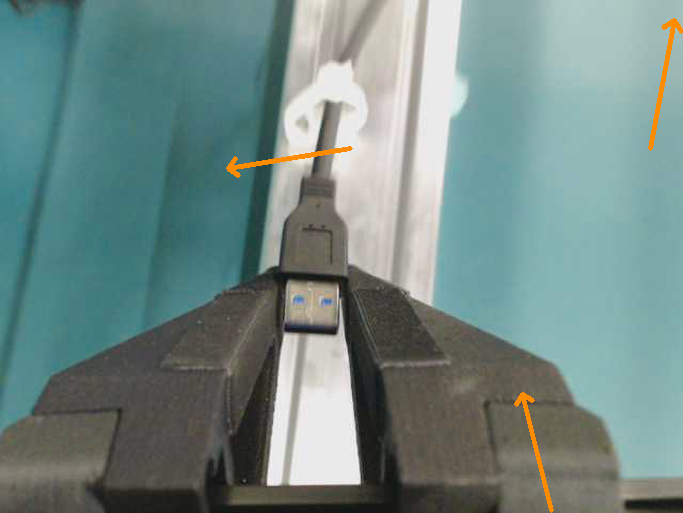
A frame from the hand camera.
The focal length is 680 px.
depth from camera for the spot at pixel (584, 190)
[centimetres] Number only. 26.7
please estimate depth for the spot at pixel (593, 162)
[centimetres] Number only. 26.9
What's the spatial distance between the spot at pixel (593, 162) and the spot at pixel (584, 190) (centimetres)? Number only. 1.2
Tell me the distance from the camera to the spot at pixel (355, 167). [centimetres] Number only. 25.2
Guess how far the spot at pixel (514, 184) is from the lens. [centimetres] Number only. 26.6
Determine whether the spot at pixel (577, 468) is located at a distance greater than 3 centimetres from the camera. yes
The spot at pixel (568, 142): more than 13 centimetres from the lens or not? yes
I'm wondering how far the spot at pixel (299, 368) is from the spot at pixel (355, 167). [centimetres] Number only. 7.6
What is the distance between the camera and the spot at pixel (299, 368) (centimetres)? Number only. 24.1
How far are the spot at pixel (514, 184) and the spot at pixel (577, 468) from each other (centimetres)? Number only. 20.7
